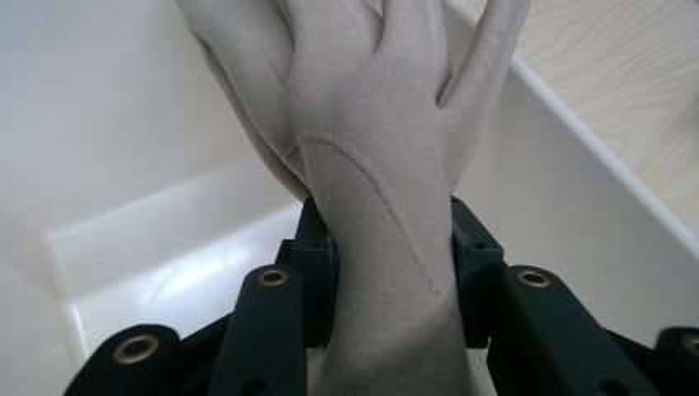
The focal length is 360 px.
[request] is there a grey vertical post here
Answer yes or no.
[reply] No
[request] Find a glove. Give the pixel, then the depth in inches.
[reply] <375, 141>, 3 inches
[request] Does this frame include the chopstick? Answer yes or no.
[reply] No
